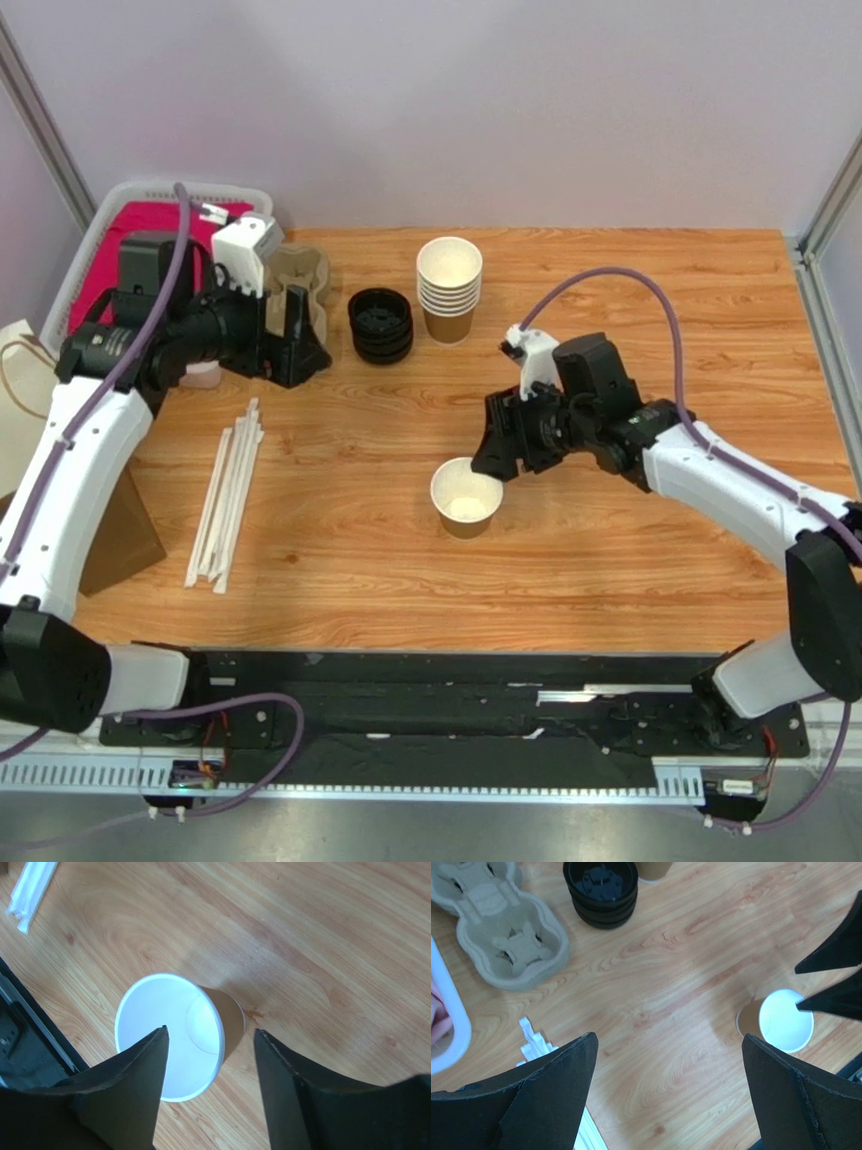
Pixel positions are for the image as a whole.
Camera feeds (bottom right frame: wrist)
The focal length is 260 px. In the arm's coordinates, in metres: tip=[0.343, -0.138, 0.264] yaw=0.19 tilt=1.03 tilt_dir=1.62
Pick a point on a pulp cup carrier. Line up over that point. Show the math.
Pulp cup carrier: pixel (490, 922)
Going straight down, the gripper lands at: (633, 1042)
Offset right in the picture ≈ -0.180 m
Offset up in the picture ≈ 0.142 m
Picture right, in the arm's axes = (cos(yaw), sin(yaw)) = (cos(0.19), sin(0.19)) = (0.982, 0.189)
Picture up, in the arm's axes = (-sin(yaw), cos(yaw)) = (-0.189, 0.982)
Move = offset right × picture right + offset up × picture up = -0.180 × (0.982, 0.189) + 0.142 × (-0.189, 0.982) = (-0.204, 0.105) m
New position = tip + move = (0.343, -0.138) + (-0.204, 0.105) = (0.139, -0.033) m
Distance to move = √((-0.204)² + 0.105²) = 0.229 m
Lined up before moving (within 0.02 m)? 0.229 ≥ 0.02, so no
